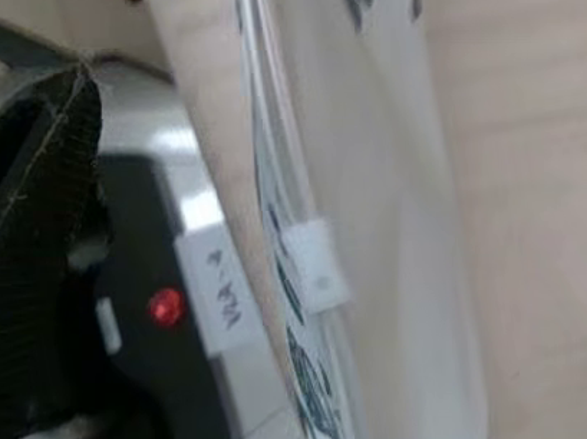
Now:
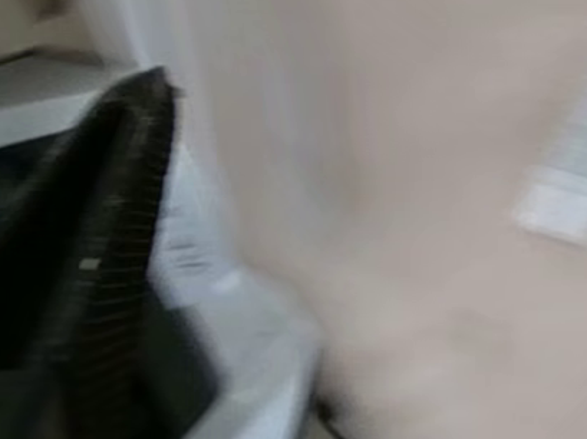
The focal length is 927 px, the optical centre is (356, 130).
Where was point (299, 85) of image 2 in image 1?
[463, 418]
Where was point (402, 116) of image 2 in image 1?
out of view
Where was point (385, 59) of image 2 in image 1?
[560, 411]
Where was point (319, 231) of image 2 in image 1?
out of view
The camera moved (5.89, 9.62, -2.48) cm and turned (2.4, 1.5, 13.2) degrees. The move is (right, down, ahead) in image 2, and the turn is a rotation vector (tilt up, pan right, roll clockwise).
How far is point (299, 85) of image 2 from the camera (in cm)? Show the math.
Match in image 1: (463, 418)
Lens distortion: small
Without the rotation = (463, 418) rotated by (-2.4, -1.5, -13.2) degrees = (508, 430)
Shift in y = 430 − 85 = 345 px
Pixels from centre = 430 − 130 = 300 px
Depth = (focal length × move down − pixels from centre × move ahead) ÷ shift = (927 × 9.62 − 300 × (-2.48)) ÷ 345 = (8917.74 − (-744)) ÷ 345 = 9661.74 ÷ 345 = 28.0 cm
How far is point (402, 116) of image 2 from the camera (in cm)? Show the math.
Match in image 1: out of view, so can't triangulate
Depth by eye ≈ 27.6 cm
